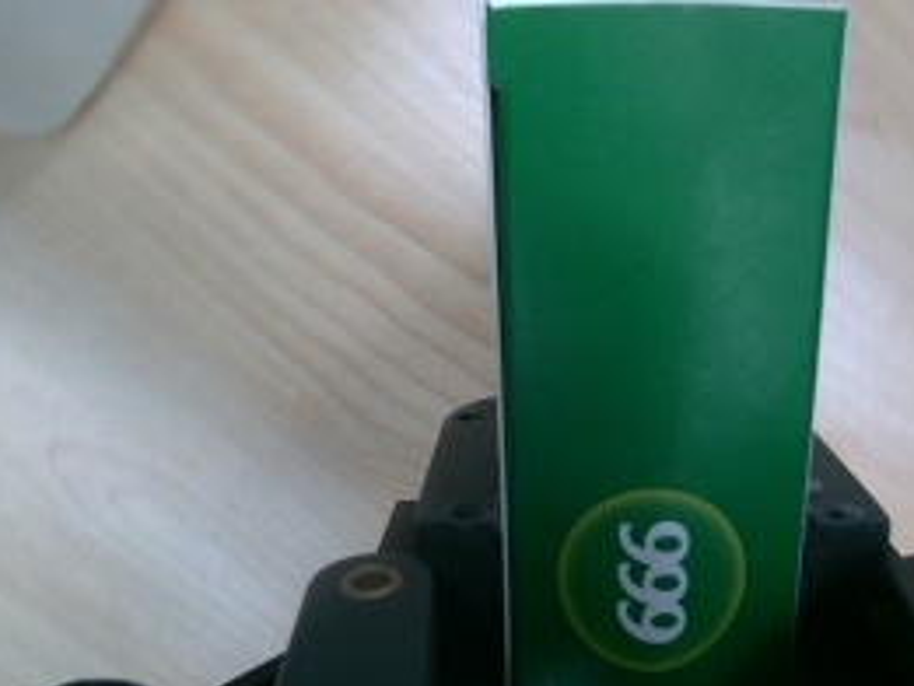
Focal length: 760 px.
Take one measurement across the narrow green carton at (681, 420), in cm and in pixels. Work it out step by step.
Actual span ~ 2.7 cm
Opposite edges: (502, 420), (810, 420)
Span in the image = 810 - 502 = 308 px
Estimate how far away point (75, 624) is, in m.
0.23
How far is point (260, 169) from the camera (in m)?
0.21
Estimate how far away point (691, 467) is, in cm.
6.8
